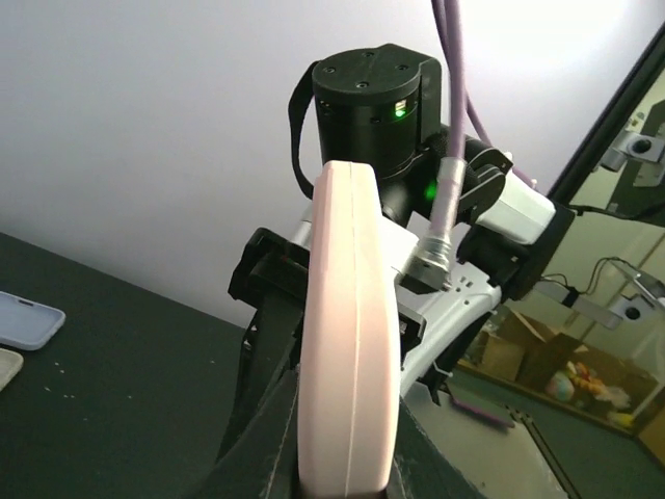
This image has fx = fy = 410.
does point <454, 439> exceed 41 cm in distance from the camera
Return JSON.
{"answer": true}
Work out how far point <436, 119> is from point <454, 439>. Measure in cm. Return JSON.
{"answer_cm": 65.0}
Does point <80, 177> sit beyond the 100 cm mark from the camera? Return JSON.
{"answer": false}
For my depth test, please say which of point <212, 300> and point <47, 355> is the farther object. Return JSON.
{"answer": "point <212, 300>"}
